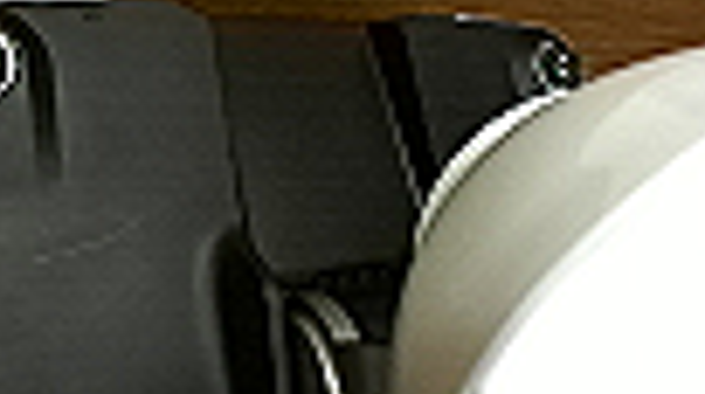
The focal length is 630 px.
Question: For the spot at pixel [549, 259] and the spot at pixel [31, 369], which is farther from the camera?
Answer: The spot at pixel [31, 369], I'd say.

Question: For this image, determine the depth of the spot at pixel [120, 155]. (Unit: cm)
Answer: 43.9 centimetres or so.

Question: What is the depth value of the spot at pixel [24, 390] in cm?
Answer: Close to 38.9 centimetres.

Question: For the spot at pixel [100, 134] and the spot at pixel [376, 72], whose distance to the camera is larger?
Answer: The spot at pixel [376, 72], I'd say.

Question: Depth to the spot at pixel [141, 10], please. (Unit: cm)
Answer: 46.0 centimetres from the camera.

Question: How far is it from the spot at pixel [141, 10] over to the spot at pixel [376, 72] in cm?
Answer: Looks like 23.7 centimetres.

